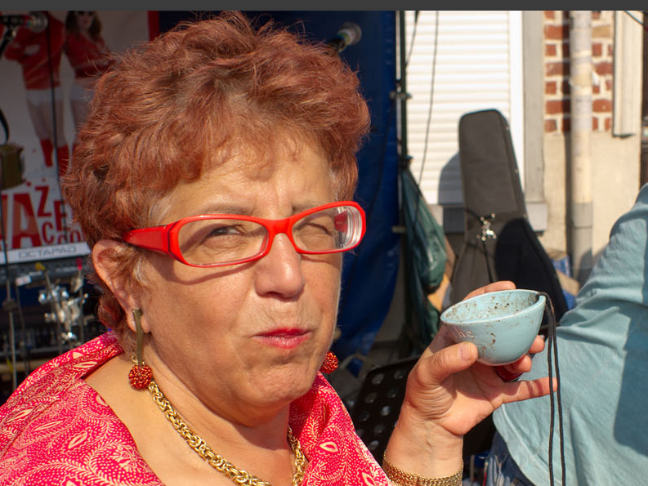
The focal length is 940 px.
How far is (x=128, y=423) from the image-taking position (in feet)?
5.76

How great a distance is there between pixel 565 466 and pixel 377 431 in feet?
3.31

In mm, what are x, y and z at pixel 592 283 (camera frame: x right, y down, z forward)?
(667, 101, 2281)

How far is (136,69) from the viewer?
170 centimetres

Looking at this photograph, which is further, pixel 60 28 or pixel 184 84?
pixel 60 28

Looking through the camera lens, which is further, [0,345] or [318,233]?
[0,345]

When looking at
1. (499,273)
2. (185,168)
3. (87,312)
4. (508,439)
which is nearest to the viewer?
(185,168)

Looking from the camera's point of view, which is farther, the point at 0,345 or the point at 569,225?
the point at 569,225

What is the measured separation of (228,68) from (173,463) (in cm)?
73

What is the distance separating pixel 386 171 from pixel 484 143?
0.59m

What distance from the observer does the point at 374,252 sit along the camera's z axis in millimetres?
5469

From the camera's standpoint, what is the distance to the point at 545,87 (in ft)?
18.6

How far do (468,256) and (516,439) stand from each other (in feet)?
9.78

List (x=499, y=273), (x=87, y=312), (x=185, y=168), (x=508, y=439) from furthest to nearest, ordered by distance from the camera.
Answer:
(x=499, y=273) > (x=87, y=312) > (x=508, y=439) > (x=185, y=168)

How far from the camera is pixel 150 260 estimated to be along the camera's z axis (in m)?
1.73

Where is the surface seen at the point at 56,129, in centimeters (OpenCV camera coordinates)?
(-132, -57, 490)

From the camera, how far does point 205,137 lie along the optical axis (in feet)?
5.40

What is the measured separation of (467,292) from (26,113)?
2.44 meters

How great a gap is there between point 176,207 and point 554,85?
4417mm

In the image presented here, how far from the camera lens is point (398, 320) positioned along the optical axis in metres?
5.54

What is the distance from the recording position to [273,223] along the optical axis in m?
1.67

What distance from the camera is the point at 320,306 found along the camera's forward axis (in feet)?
5.77

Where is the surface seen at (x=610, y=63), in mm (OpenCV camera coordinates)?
(1742, -1102, 5605)
